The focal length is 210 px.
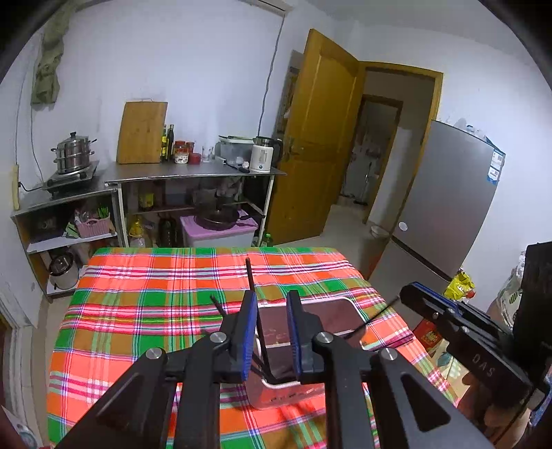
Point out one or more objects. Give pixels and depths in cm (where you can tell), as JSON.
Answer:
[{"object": "metal container", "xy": [340, 319], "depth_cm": 28.9}, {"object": "chopsticks", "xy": [250, 275]}]

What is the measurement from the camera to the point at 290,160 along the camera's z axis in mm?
1553

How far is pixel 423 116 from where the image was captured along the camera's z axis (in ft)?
6.233

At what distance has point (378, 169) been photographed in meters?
3.432

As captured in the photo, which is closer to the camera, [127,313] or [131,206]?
[127,313]

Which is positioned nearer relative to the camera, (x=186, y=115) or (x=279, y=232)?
(x=186, y=115)

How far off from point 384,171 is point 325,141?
151.9 cm

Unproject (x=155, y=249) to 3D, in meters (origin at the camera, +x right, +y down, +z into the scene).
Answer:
(-0.317, 0.021, 0.509)

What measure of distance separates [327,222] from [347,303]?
2.545 m

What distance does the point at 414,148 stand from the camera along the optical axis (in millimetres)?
2170

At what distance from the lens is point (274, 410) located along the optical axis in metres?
0.240

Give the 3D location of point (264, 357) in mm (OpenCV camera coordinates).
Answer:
(-10, 129, 210)

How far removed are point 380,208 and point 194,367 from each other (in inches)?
127.91

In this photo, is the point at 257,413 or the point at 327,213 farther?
the point at 327,213

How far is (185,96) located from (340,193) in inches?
117.43

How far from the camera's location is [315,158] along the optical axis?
1.709 meters

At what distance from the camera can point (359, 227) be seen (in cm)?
286.4

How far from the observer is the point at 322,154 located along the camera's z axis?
5.667 ft
